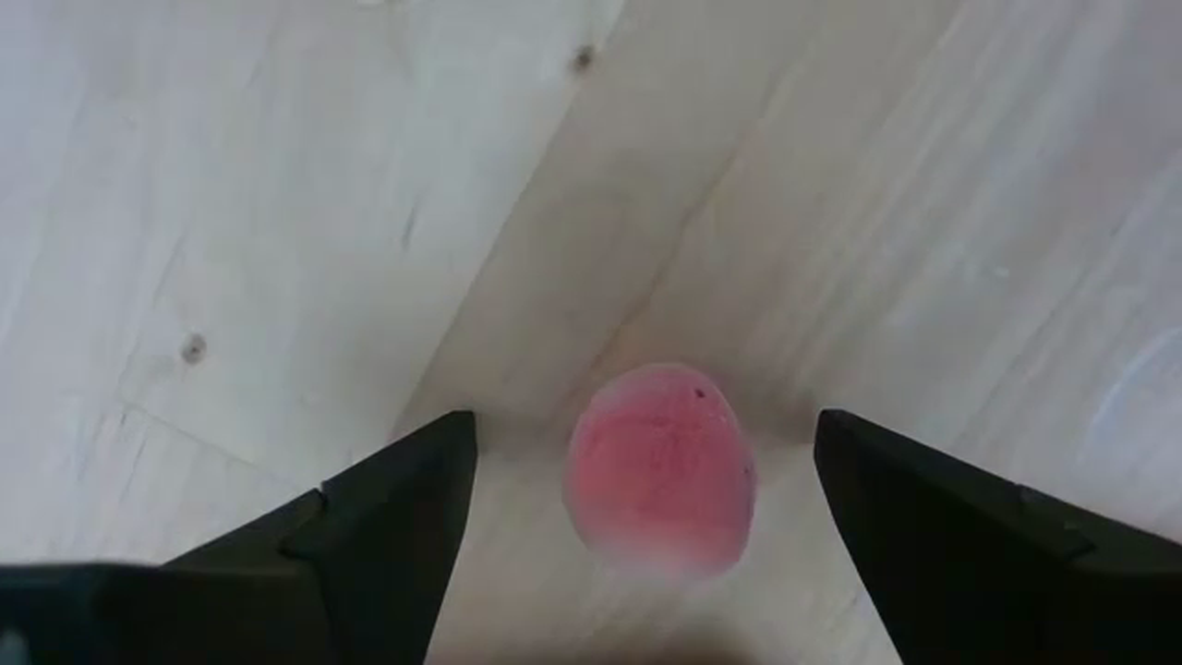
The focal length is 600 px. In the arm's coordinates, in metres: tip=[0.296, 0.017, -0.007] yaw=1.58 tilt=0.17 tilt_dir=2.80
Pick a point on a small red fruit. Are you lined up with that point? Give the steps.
Small red fruit: at (660, 468)
Spot straight below the gripper: (651, 442)
Offset right in the image ≈ -0.002 m
Offset up in the image ≈ 0.004 m
Image right, in the arm's axes = (cos(yaw), sin(yaw)) = (cos(1.58), sin(1.58)) = (-0.009, 1.000)
Image up, in the arm's axes = (-sin(yaw), cos(yaw)) = (-1.000, -0.009)
Move = offset right * image right + offset up * image up = -0.002 * (-0.009, 1.000) + 0.004 * (-1.000, -0.009) = (-0.004, -0.002) m
New position = tip + move = (0.296, 0.017) + (-0.004, -0.002) = (0.292, 0.015) m
Distance to move = sqrt((-0.004)^2 + (-0.002)^2) = 0.004 m
Lined up (within 0.02 m)? 0.004 < 0.02, so yes
